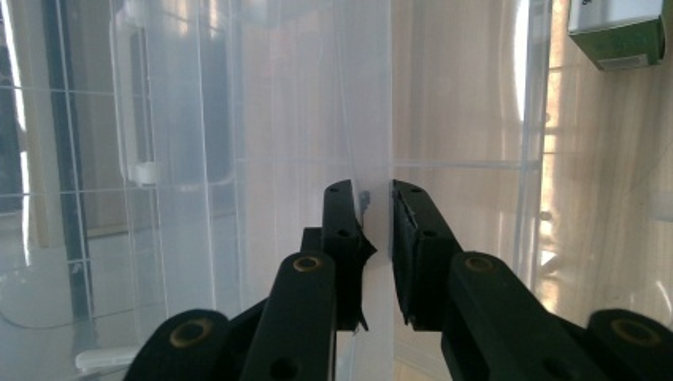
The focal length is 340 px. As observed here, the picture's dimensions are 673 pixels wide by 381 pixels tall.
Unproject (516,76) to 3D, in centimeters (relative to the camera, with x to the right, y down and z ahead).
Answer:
(12.3, -7.6, 23.3)

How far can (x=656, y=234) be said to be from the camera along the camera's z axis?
193mm

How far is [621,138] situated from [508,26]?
101mm

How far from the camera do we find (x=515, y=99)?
23.5 centimetres

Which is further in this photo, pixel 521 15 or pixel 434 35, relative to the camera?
pixel 434 35

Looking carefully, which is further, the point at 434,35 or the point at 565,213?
the point at 434,35

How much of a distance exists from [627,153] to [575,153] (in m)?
0.025

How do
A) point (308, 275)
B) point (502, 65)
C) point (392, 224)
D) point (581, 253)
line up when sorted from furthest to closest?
point (502, 65)
point (581, 253)
point (392, 224)
point (308, 275)

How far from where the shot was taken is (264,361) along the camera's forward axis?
0.049m

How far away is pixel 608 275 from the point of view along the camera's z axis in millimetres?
209

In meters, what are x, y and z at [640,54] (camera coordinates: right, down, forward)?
(0.145, -0.064, 0.163)

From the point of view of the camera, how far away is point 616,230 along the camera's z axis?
0.205 meters

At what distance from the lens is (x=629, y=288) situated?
203 millimetres

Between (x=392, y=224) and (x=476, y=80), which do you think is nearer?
(x=392, y=224)

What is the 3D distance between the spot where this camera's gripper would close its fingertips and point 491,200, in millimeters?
175

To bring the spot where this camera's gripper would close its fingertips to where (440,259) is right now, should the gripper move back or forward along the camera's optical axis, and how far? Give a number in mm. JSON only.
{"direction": "back", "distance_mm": 35}

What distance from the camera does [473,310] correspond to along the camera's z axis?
6.1cm

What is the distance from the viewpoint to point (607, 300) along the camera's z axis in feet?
0.694

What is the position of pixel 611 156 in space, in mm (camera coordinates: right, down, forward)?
(164, -19, 203)

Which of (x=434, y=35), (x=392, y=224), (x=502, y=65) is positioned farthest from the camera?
(x=434, y=35)

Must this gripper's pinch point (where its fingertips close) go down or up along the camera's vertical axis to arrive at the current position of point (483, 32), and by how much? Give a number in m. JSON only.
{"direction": "up", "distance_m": 0.119}

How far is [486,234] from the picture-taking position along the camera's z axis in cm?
25.8

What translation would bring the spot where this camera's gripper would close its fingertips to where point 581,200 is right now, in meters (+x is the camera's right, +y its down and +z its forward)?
(0.145, 0.001, 0.103)

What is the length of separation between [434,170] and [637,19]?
0.551 ft

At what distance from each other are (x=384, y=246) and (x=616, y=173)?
0.610ft

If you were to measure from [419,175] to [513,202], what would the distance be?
0.076 m

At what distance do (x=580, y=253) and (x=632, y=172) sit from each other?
5.7cm
